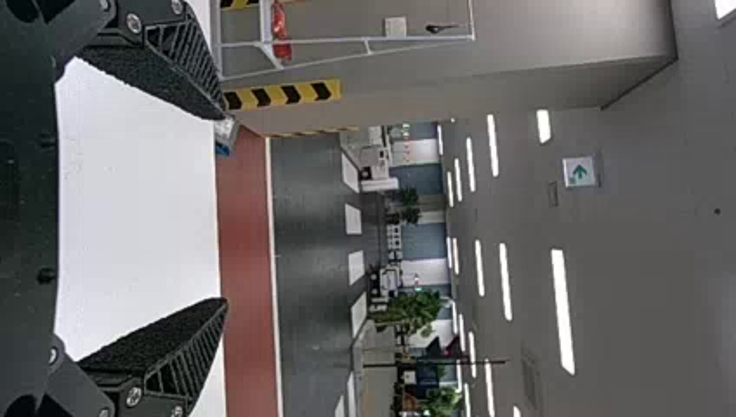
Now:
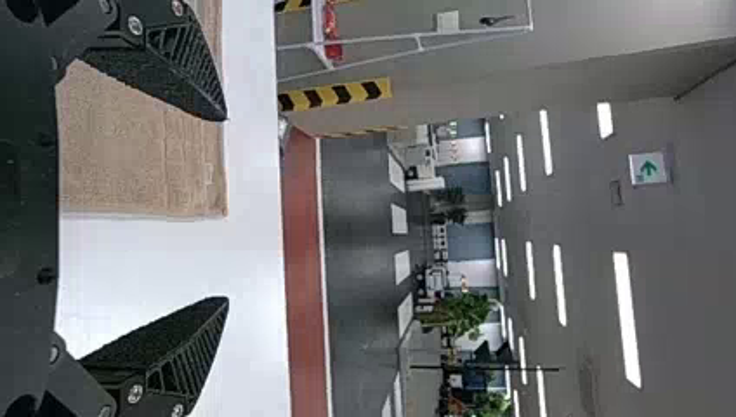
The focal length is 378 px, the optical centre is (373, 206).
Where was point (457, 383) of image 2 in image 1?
[410, 379]
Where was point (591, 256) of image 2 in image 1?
[532, 253]
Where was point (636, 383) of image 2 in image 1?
[570, 370]
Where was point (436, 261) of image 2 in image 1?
[390, 261]
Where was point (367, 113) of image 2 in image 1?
[317, 114]
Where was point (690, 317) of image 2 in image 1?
[613, 307]
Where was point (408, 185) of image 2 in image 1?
[362, 185]
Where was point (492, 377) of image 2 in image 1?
[443, 372]
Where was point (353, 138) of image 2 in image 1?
[305, 138]
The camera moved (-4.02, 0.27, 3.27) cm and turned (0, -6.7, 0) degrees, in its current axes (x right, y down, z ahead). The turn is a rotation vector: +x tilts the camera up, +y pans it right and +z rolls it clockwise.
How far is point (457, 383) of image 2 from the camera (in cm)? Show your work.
Same point in image 1: (410, 379)
Lens distortion: small
Without the rotation = (410, 379) rotated by (0, 6.7, 0) degrees = (455, 382)
Shift in x = 455 - 457 = -2 px, too small to triangulate
Depth by eye ≈ 1242.3 cm
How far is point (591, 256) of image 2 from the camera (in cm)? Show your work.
Same point in image 1: (532, 253)
Lens distortion: small
Without the rotation = (532, 253) rotated by (0, 6.7, 0) degrees = (587, 256)
Shift in x = 587 - 591 = -4 px, too small to triangulate
Depth by eye ≈ 456.3 cm
